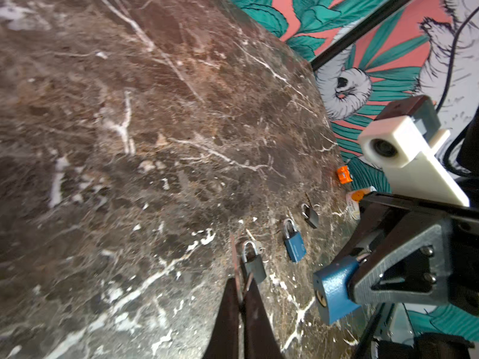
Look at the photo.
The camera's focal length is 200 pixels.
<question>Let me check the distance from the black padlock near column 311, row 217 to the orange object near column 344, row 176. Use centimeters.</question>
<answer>The real-world distance between the black padlock near column 311, row 217 and the orange object near column 344, row 176 is approximately 23.2 centimeters.</answer>
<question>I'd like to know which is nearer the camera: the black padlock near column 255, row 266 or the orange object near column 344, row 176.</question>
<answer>For the black padlock near column 255, row 266 versus the orange object near column 344, row 176, closer to the camera is the black padlock.</answer>
